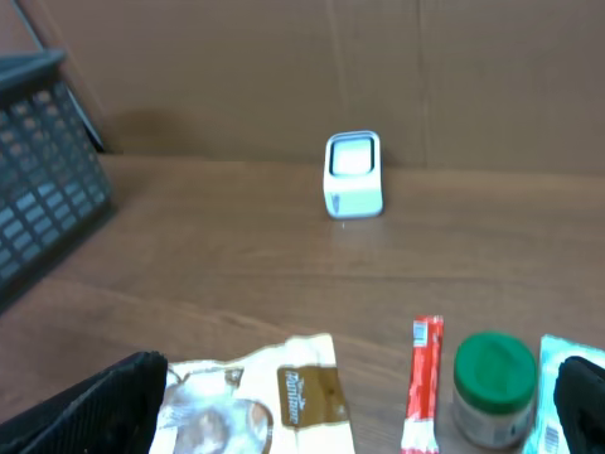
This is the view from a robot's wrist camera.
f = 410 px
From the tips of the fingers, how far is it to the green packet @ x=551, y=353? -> approx. 37.8 cm
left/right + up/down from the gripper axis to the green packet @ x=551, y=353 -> 18.8 cm to the right; 21.5 cm down
